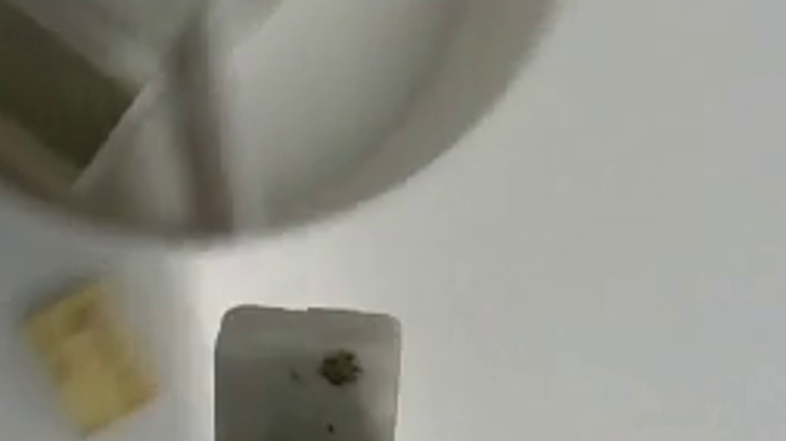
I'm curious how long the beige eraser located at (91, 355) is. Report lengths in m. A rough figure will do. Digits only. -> 0.03
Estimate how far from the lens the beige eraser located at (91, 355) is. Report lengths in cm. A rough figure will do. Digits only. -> 29
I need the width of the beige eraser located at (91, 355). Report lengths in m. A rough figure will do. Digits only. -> 0.02
